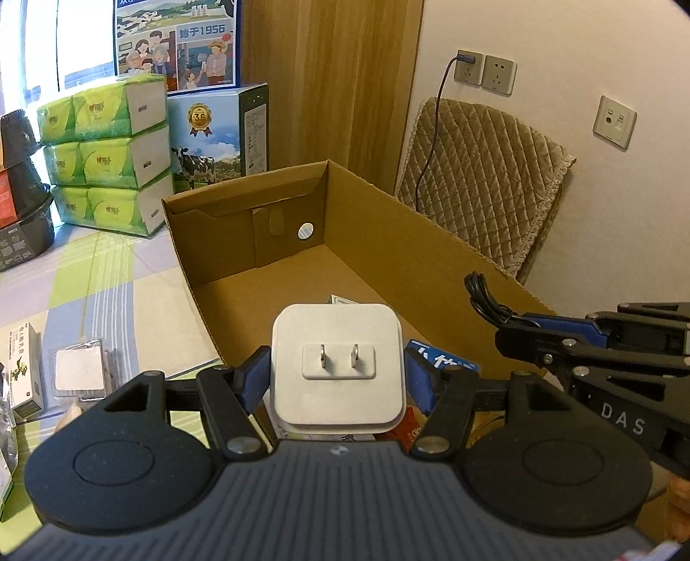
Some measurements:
Q: Quick one: is the white charger closer to the lens than the blue label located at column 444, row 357, or farther?
A: Closer
Q: Is the white charger narrow enough to fit between gripper fingers that open to 11 centimeters?
A: Yes
Q: Centring the cardboard box located at column 219, row 131 horizontally in the frame: does it need to travel right or left?
A: Right
Q: Against the cardboard box located at column 219, row 131, is the white charger nearer to or farther from the camera? Reply closer or farther.
A: Closer
Q: Is the white charger found to the left or right of the blue label in this wrist-cam image?
A: Left
Q: If someone slid the cardboard box located at column 219, row 131 over to the white charger, would it travel up or down in the frame?
A: Down
Q: In image coordinates, must the cardboard box located at column 219, row 131 move up or down to reach the blue label?
A: Down
